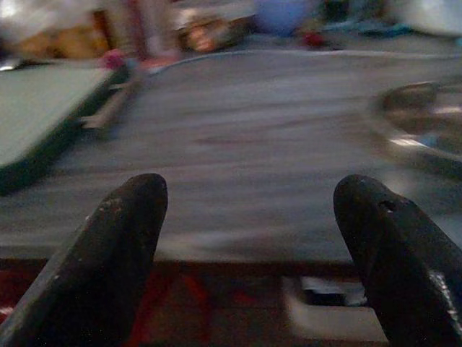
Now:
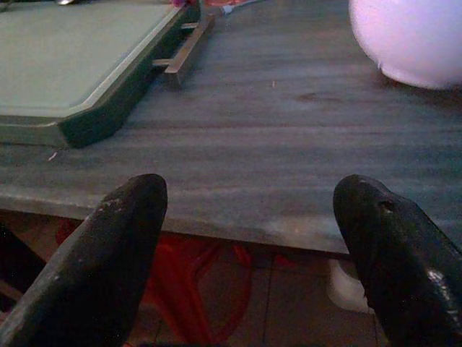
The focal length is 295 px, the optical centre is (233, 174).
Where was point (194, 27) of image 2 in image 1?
[120, 87]
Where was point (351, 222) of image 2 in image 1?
on the gripper
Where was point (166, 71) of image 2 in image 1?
[91, 125]
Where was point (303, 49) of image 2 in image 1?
[211, 101]
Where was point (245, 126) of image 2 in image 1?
[153, 166]
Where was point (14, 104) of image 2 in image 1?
out of view
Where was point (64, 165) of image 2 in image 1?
out of view
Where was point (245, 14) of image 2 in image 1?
[168, 74]
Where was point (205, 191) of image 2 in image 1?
hidden
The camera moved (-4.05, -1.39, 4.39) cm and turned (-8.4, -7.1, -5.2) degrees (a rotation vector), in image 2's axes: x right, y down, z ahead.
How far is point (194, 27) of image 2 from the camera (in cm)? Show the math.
In image 1: (120, 87)
Lens distortion: small
Without the rotation = (120, 87) rotated by (8.4, 7.1, 5.2) degrees = (165, 33)
Disparity in x = 165 - 194 = -29 px
Pixels from centre = 165 - 233 = -68 px
Depth = (focal length * move right - pixels from centre * move ahead) / disparity = (295 * (-4.05) - (-68) * 4.39) / (-29) = (-1194.75 - (-298.52)) / (-29) = -896.23 / (-29) = 30.9 cm
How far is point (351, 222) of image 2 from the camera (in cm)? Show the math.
In image 1: it moves with the camera, so can't triangulate
Estimated depth ~ 8.7 cm
